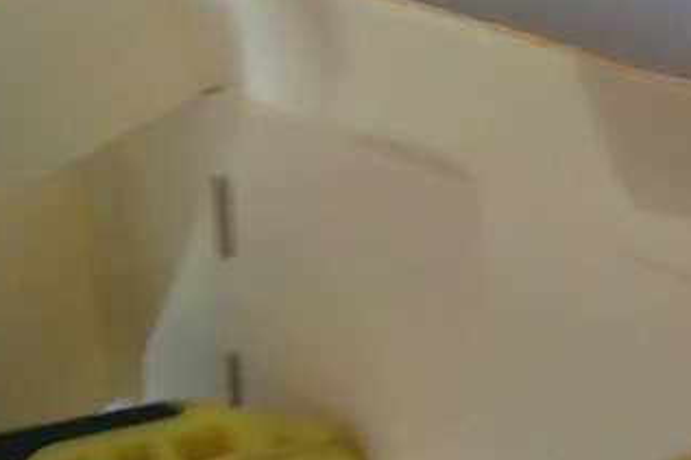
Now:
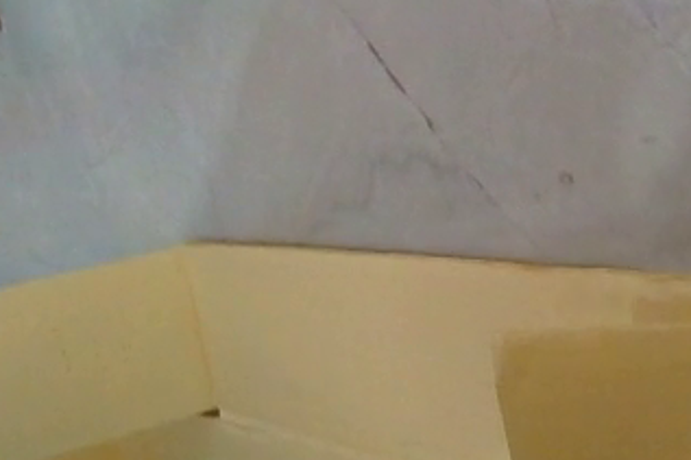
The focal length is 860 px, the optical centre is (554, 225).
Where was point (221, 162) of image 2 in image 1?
out of view
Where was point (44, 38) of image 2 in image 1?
out of view
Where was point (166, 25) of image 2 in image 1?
out of view
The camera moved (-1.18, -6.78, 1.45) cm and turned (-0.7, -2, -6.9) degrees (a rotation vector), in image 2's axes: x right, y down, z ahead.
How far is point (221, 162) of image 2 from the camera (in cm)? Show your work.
In image 1: out of view, so can't triangulate
Depth by eye ≈ 16.1 cm
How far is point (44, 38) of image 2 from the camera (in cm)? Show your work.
In image 1: out of view, so can't triangulate
Depth by eye ≈ 19.4 cm
